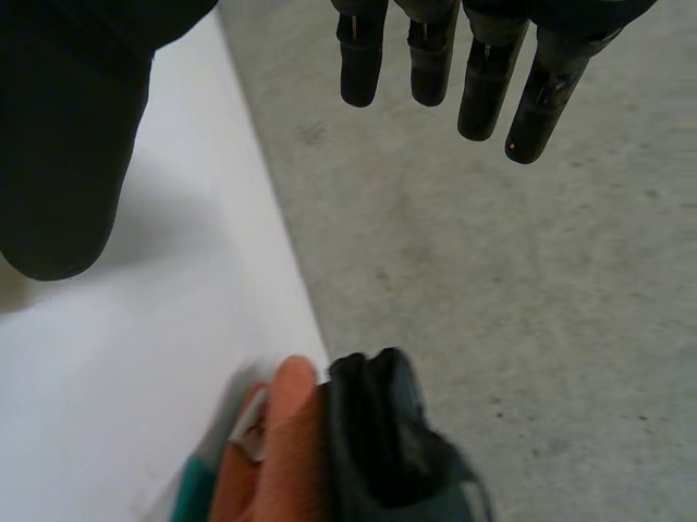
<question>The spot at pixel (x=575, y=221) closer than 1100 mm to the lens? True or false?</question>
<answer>True.</answer>
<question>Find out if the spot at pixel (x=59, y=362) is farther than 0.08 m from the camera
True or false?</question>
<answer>True.</answer>
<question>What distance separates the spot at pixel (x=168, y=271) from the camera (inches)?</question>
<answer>The depth is 11.1 in.</answer>
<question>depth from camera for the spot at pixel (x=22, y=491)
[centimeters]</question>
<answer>Estimated at 15.8 cm.</answer>
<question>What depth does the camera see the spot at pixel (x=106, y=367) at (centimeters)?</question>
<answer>21.0 cm or so.</answer>
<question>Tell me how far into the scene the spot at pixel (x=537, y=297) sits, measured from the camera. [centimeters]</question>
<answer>Depth: 54.8 cm.</answer>
